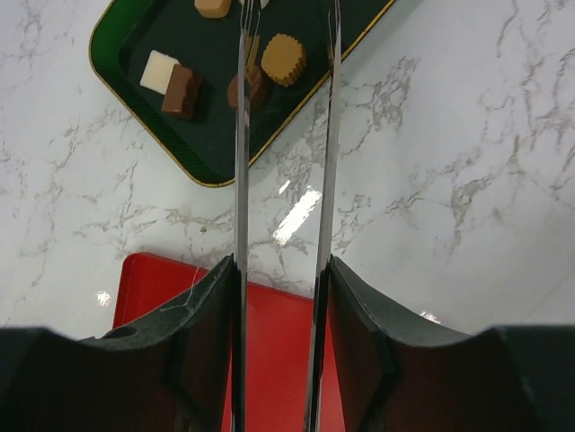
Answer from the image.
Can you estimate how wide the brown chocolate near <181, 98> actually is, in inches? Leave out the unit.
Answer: 0.9
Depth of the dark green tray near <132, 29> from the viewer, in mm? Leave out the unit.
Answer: 294
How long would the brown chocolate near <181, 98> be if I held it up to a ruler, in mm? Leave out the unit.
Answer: 36
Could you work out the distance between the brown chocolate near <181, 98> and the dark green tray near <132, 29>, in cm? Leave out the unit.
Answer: 9.8
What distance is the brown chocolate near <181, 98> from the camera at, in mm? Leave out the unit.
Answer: 255
